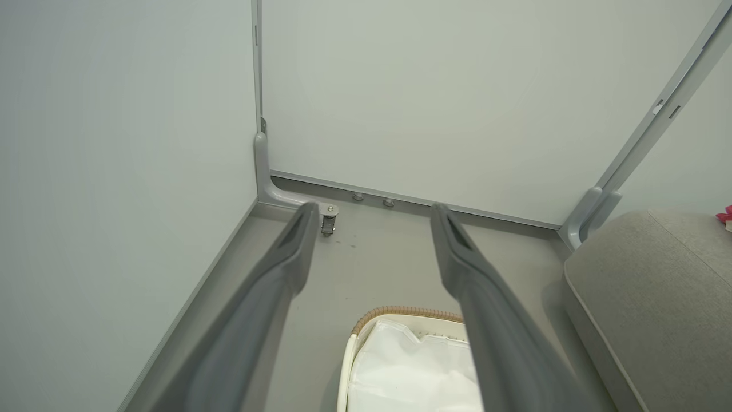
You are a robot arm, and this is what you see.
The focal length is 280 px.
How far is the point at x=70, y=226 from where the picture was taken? 23.5 centimeters
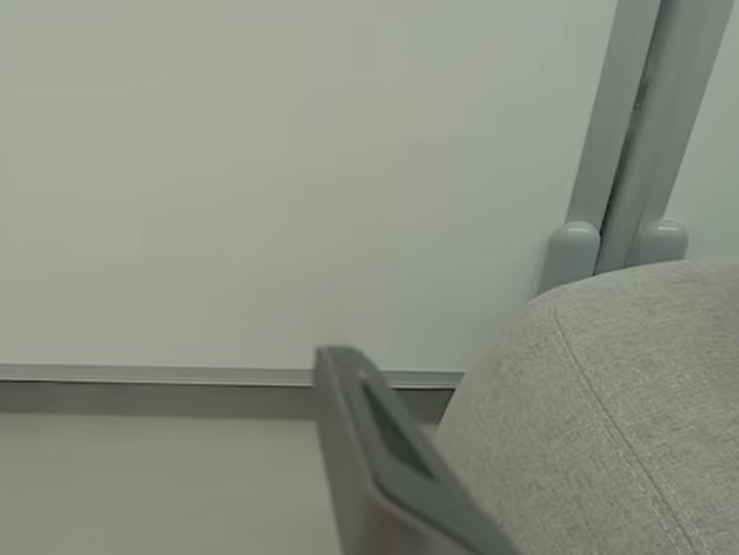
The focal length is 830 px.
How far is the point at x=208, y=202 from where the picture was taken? 70.6 centimeters
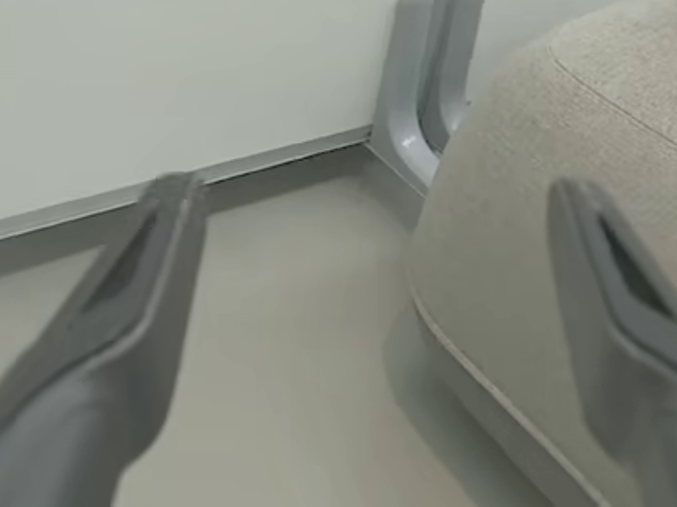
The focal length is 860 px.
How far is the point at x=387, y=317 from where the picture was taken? 78.5 centimeters
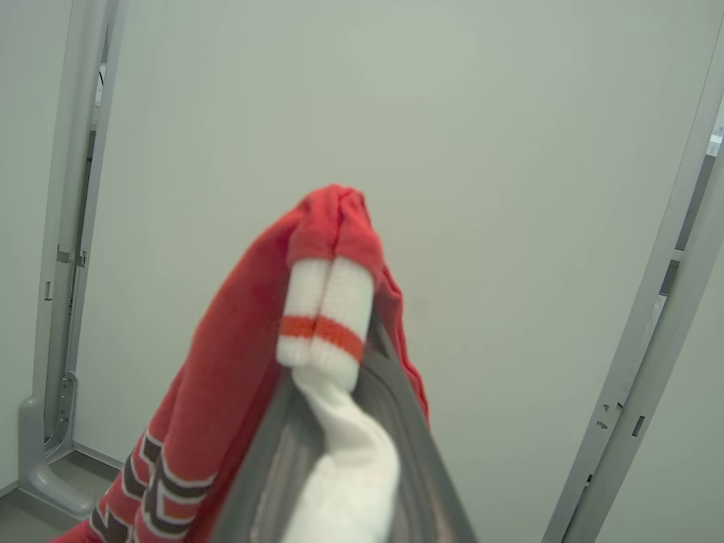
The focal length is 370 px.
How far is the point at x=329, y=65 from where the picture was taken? 59.3 centimeters
